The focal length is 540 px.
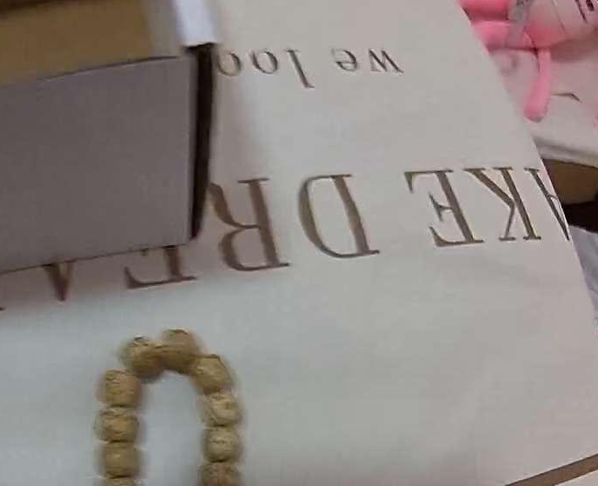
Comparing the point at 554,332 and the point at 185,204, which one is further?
the point at 554,332

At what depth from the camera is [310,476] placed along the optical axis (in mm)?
124

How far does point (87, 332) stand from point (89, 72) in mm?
74

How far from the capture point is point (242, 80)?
0.573ft

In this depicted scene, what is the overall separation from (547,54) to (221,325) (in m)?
0.697

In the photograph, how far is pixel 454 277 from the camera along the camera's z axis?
0.158 m

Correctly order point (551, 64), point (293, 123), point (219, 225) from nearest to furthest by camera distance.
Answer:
point (219, 225) < point (293, 123) < point (551, 64)

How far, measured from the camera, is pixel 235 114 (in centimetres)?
16.7

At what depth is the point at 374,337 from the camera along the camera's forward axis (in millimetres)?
144

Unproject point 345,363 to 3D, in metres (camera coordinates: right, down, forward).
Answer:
(0.013, 0.031, 0.139)

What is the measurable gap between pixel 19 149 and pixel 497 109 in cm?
17.3

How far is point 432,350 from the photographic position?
14.6 centimetres

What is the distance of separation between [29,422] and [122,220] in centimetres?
5.6

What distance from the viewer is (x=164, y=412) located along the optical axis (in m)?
0.123

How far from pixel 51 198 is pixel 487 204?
13.4cm

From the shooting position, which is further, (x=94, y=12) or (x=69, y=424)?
(x=94, y=12)

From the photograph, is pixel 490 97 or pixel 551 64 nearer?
pixel 490 97

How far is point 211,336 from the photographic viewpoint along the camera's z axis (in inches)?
5.28

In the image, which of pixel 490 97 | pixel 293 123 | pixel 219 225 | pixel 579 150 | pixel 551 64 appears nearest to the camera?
pixel 219 225

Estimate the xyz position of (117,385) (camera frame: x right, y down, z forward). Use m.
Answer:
(-0.043, 0.034, 0.120)

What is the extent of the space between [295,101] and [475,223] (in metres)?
0.069

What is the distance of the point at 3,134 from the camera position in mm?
84

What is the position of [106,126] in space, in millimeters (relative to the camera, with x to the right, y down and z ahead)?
(-33, -22, 92)
